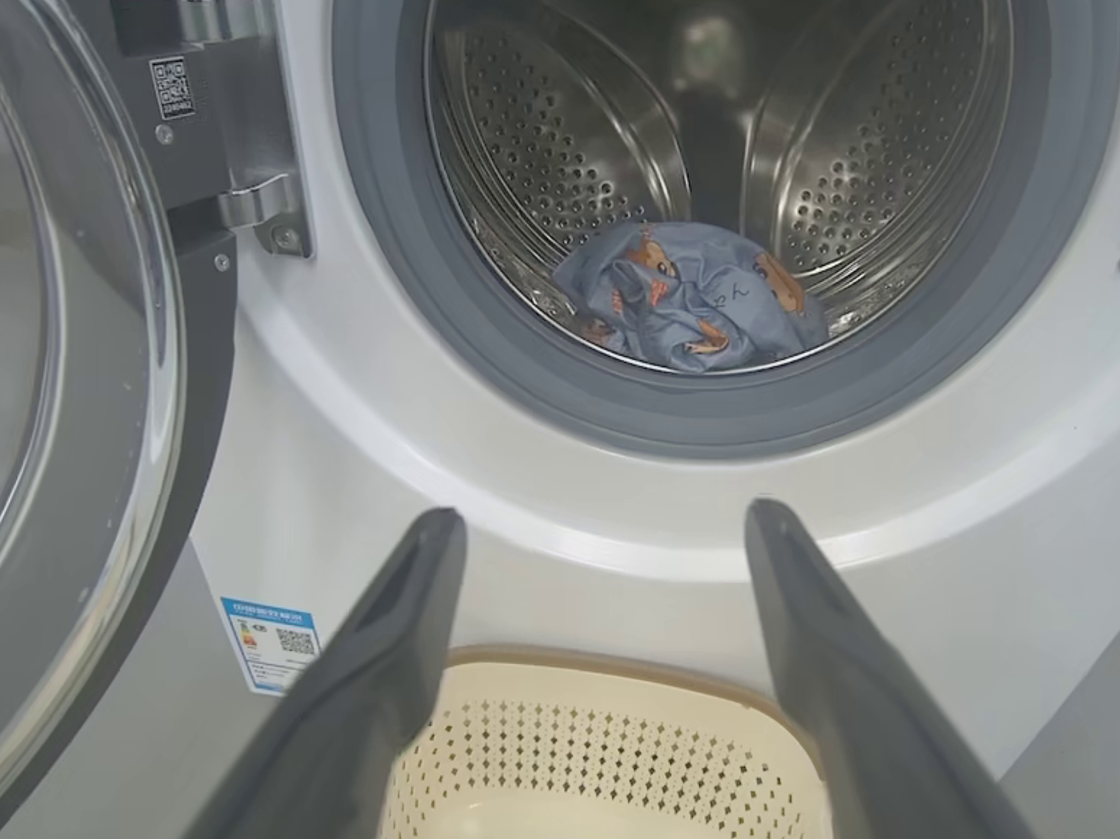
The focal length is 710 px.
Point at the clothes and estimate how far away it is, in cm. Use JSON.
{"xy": [692, 300], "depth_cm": 44.4}
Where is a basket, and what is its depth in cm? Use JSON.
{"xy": [595, 806], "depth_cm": 50.5}
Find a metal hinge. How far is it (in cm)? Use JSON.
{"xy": [258, 80], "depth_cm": 29.0}
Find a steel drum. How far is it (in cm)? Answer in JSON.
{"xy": [714, 110], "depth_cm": 61.0}
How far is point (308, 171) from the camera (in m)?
0.324
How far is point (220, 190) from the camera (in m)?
0.288
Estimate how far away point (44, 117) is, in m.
0.197
